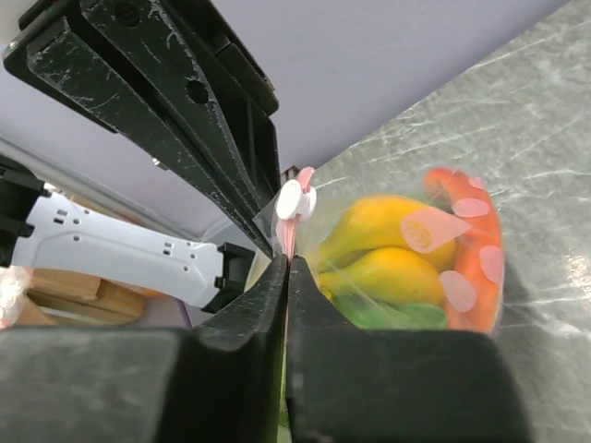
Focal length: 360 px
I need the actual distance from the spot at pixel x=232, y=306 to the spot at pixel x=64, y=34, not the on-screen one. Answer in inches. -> 4.2 inches
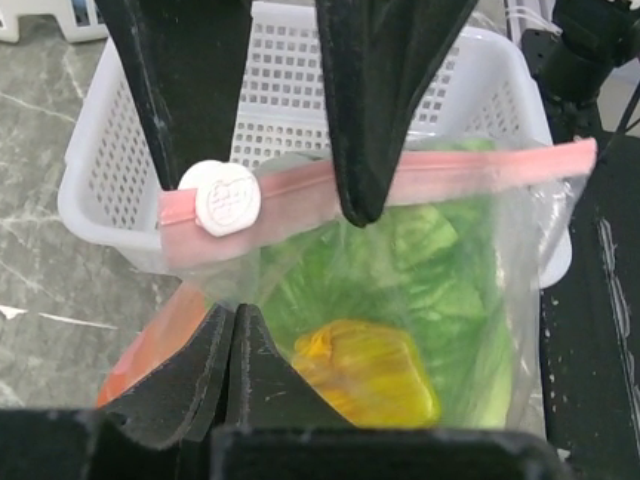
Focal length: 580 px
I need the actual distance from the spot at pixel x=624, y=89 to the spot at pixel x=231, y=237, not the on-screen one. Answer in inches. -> 26.1 inches
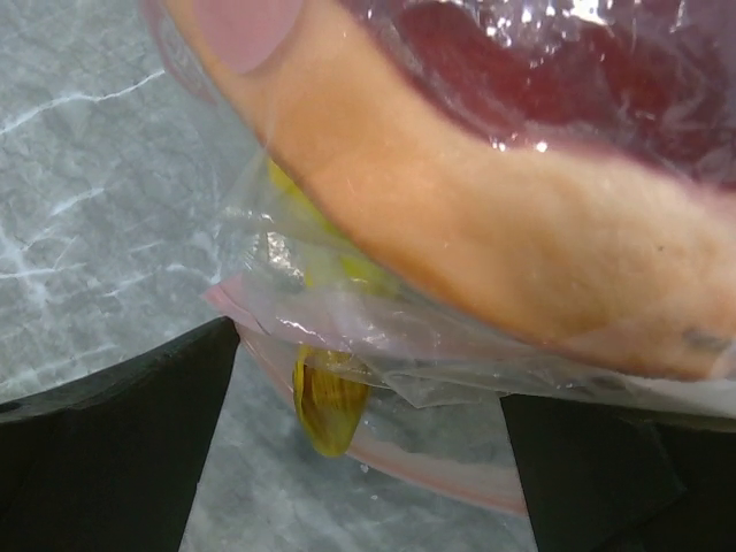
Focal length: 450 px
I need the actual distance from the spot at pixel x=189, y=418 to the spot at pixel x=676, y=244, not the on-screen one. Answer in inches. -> 4.3 inches
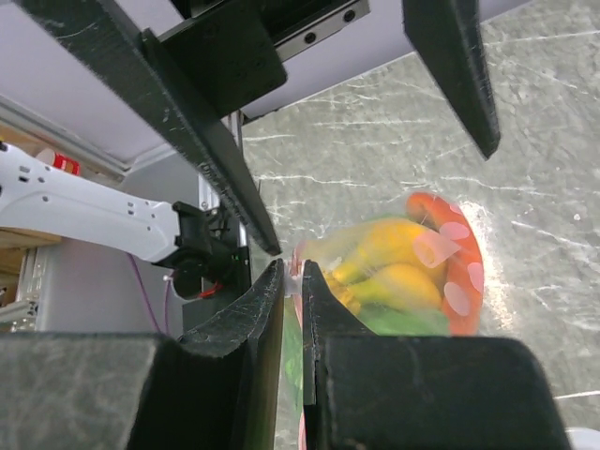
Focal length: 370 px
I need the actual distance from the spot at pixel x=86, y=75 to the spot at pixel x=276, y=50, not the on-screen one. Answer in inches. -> 22.1 inches
